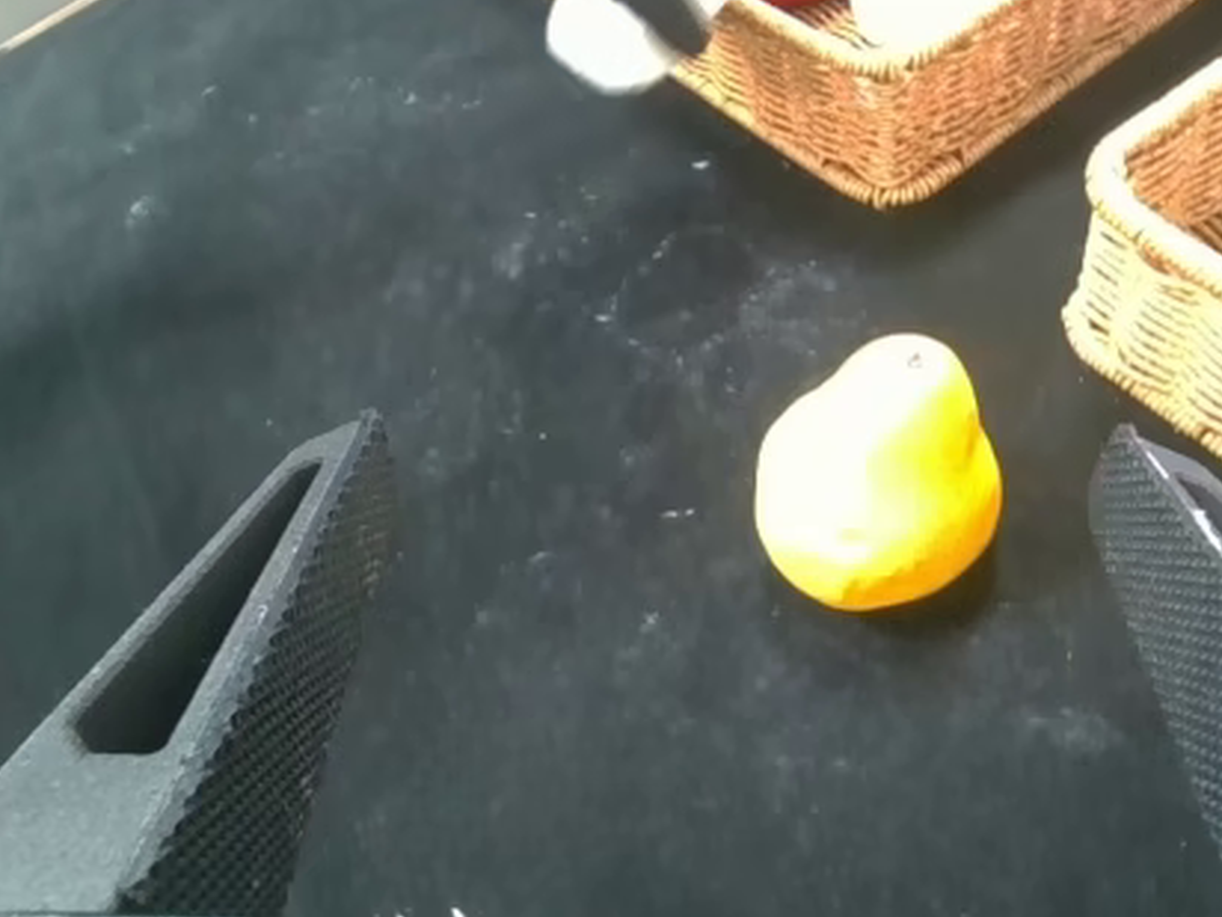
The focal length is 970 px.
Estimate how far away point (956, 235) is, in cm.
37.5
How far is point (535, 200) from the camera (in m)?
0.444
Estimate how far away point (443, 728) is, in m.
0.315
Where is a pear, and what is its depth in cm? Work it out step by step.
Position in the image: (879, 491)
Endpoints: (755, 516), (989, 438)
Size in the image = √((989 − 755)² + (516 − 438)²) = 247 px
Physical size ≈ 7.0 cm
Distance = focal length × physical size ÷ size in the image = 970 × 7.0 ÷ 247 = 27.5 cm
